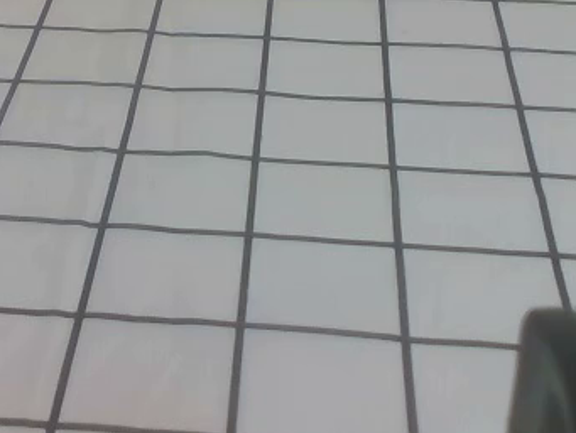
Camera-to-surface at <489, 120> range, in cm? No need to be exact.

38

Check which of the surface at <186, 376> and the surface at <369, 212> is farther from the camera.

surface at <369, 212>

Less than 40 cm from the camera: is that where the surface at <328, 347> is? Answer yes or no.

Yes.

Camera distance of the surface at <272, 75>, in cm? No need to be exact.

39

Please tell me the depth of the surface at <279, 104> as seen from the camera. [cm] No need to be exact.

38

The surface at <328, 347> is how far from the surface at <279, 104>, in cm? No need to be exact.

12

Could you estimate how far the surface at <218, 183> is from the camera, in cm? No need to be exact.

35

